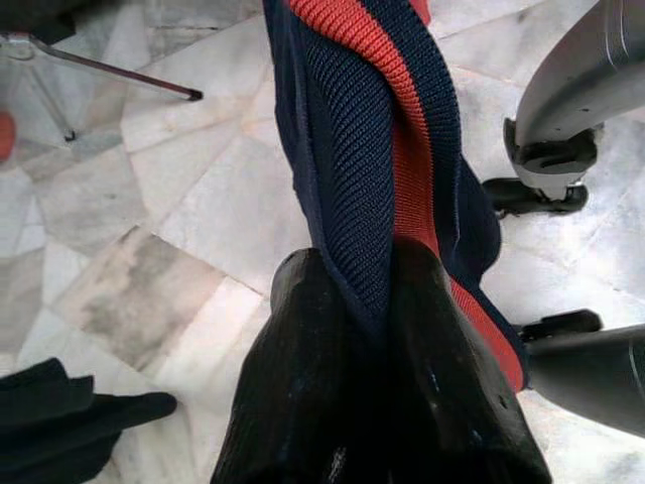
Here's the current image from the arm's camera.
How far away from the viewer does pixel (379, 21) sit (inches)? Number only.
2.6
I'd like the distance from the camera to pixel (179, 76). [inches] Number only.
41.0
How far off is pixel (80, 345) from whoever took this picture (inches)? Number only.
39.6
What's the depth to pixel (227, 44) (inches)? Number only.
40.1
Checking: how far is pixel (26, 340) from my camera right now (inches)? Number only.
41.3
